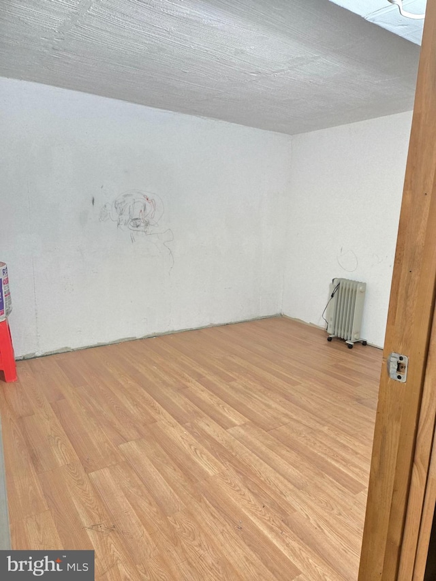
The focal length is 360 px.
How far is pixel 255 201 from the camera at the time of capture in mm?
4746

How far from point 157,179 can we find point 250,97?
50.3 inches

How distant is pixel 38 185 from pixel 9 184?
0.75 ft

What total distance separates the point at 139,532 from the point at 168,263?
9.56ft

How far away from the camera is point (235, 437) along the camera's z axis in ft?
7.89

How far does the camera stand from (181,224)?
13.8ft

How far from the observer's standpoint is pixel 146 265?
160 inches

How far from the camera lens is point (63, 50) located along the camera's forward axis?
2.44 m

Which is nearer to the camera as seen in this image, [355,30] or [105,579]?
[105,579]

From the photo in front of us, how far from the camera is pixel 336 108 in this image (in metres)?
3.55

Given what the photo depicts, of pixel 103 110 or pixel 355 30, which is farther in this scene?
pixel 103 110

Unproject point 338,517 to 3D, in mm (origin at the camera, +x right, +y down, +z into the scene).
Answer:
(595, 1119, 1793)

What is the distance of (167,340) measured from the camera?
4.16 meters

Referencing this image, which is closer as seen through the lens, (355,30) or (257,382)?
(355,30)

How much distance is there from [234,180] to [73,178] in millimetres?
1922

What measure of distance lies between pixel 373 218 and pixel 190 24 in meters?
2.83

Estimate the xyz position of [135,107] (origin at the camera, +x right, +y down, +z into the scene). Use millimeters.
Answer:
(-838, -1849, 3693)

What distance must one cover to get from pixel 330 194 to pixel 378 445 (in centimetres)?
396

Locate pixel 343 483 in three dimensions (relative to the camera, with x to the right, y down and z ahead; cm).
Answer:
(69, 107, 203)

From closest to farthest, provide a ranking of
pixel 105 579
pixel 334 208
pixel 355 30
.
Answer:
pixel 105 579, pixel 355 30, pixel 334 208

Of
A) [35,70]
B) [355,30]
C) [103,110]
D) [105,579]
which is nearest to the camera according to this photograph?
[105,579]

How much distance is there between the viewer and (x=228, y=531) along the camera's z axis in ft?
5.56

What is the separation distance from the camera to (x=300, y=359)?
3.75m
